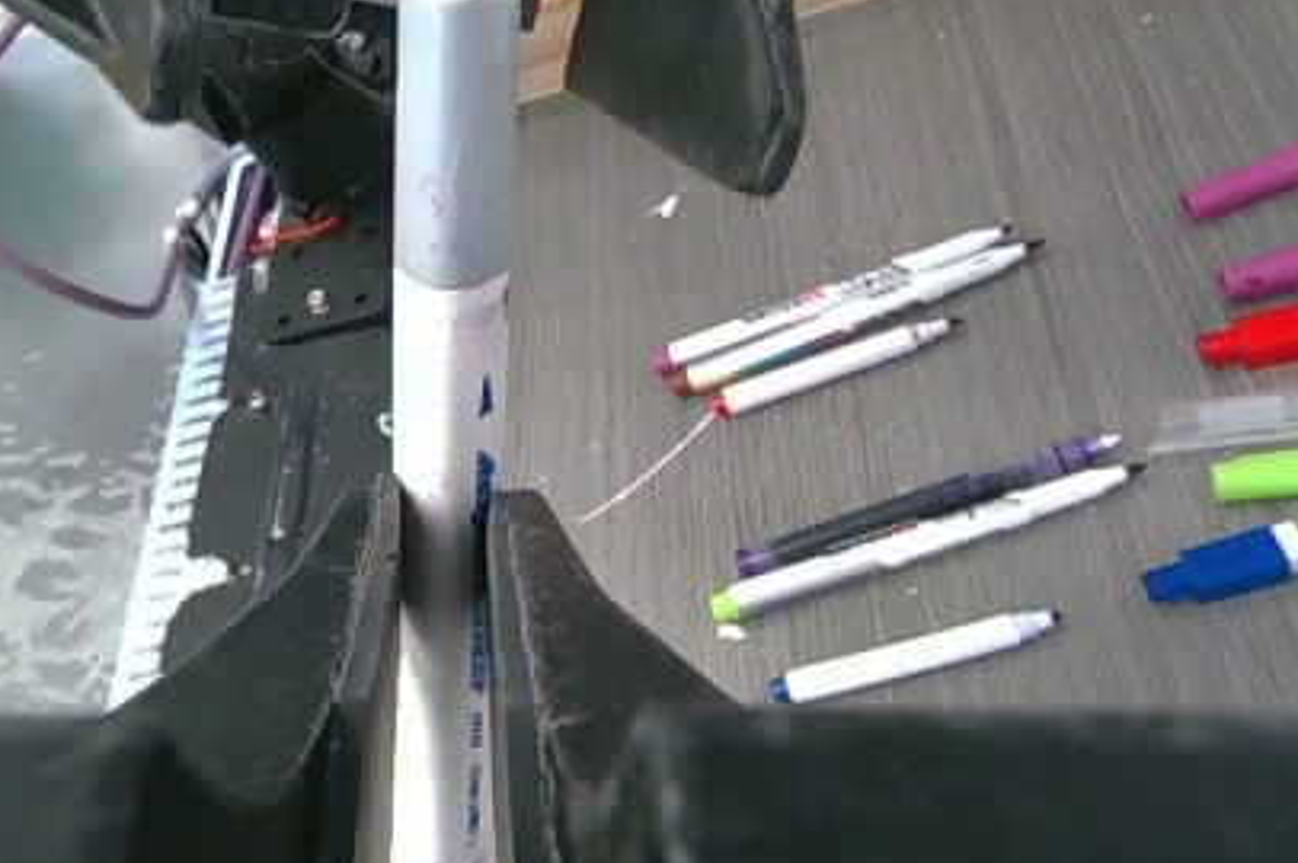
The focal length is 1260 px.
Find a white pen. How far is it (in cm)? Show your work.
Position in the image: (1011, 513)
Edges: (715, 610), (1139, 467)
Size in pixels = sqrt((1139 - 715)^2 + (610 - 467)^2) = 447 px
Real size: about 13.2 cm
Depth = focal length * real size / size in pixels = 1260 * 13.2 / 447 = 37.2 cm
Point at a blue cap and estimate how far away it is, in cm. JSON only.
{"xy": [1254, 560], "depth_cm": 33.2}
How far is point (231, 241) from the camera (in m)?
0.634
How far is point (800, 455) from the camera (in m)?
0.425
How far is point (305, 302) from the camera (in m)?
0.575
